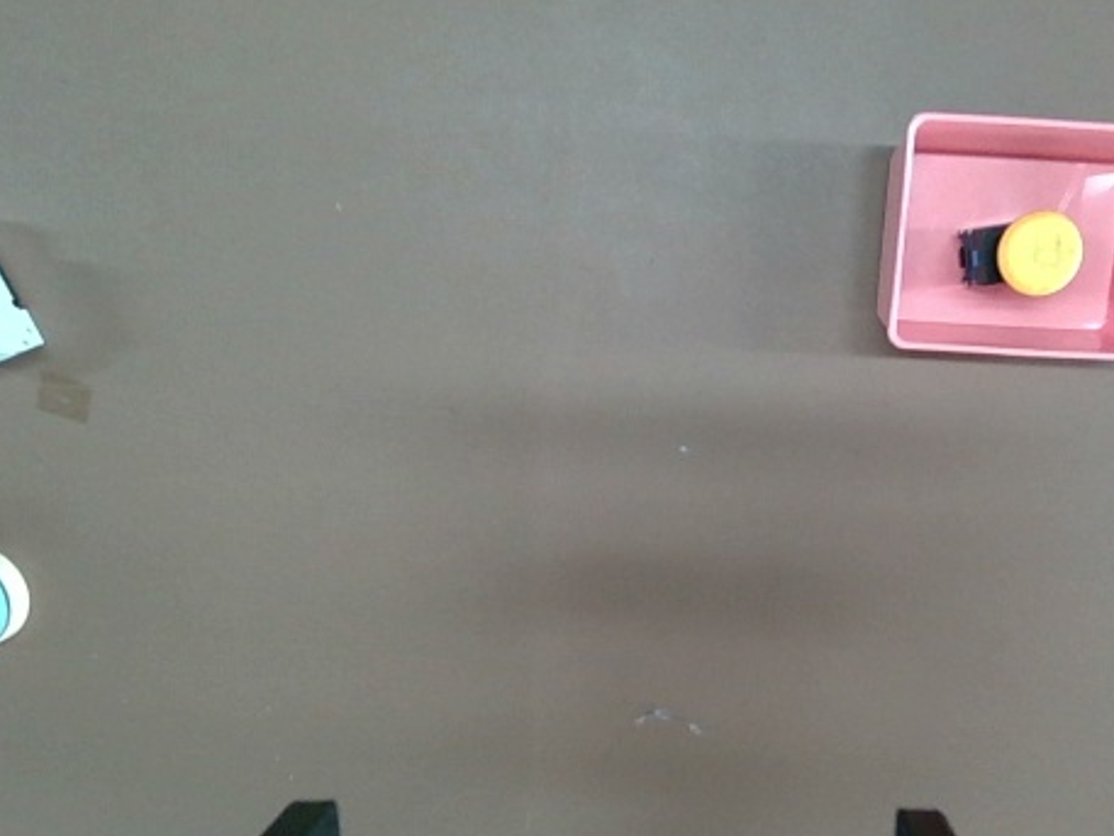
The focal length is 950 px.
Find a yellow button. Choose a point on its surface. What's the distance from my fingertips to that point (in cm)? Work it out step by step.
Where the fingertips would meet: at (626, 832), depth ≈ 16.4 cm
Yellow button: at (1037, 252), depth ≈ 43.8 cm
Forward = object depth - fingertip depth = 43.8 - 16.4 = 27.4 cm
Right of the fingertips ≈ 17.3 cm
Down from the fingertips ≈ -17.0 cm
Total distance = √(forward² + right² + down²) = √(27.4² + 17.3² + (-17.0)²) = 36.6 cm
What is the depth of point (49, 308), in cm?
52.1
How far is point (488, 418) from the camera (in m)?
0.538
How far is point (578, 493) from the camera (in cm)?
54.9
